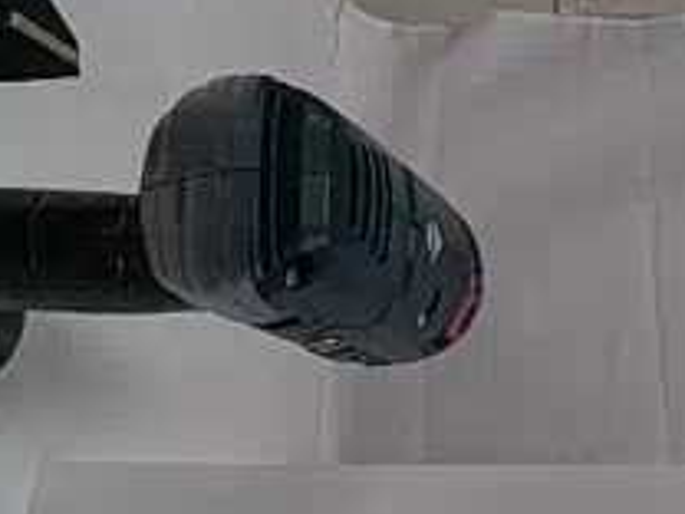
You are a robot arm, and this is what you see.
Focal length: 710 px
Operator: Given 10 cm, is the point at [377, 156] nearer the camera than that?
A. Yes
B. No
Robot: B
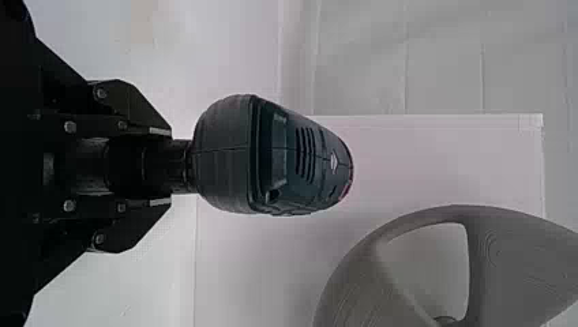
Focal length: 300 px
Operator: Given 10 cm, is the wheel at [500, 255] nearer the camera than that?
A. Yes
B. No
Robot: B
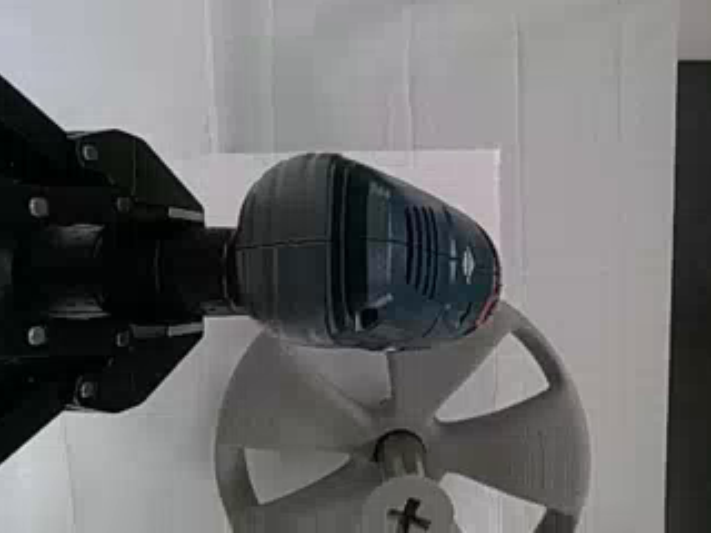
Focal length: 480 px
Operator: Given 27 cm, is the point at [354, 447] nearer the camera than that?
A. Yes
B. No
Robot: B
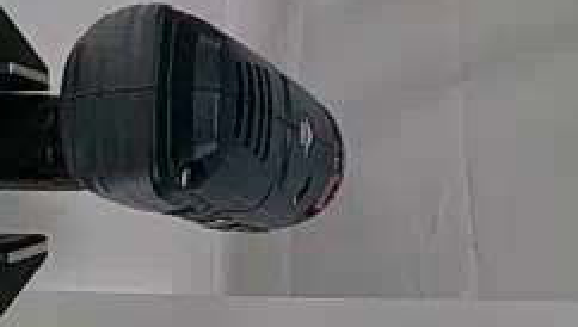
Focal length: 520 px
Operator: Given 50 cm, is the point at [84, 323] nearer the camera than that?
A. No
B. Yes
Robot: B
